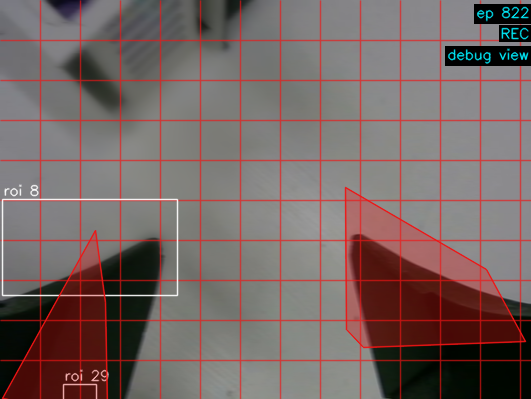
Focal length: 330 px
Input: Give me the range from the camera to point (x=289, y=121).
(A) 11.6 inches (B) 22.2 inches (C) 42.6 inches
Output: A
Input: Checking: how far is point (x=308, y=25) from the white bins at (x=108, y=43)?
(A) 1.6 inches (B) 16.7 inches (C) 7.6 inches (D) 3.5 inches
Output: C
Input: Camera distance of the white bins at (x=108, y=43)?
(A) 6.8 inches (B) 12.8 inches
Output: A
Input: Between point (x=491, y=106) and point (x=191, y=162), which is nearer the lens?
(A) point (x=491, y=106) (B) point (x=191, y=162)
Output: B
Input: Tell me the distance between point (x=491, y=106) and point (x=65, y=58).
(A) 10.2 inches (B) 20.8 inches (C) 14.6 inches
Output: C
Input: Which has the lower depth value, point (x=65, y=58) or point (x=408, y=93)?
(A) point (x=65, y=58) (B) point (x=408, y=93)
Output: A
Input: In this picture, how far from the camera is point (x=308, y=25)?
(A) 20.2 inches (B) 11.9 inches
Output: B
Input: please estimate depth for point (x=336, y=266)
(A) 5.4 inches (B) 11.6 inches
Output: B
